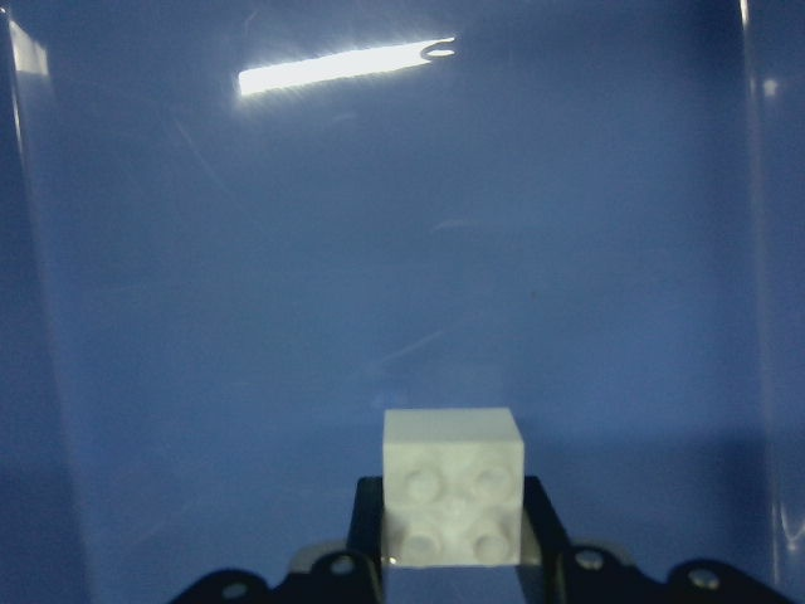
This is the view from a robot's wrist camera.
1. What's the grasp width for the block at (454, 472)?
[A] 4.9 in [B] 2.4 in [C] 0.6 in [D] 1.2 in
D
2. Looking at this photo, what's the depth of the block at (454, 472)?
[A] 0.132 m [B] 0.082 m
A
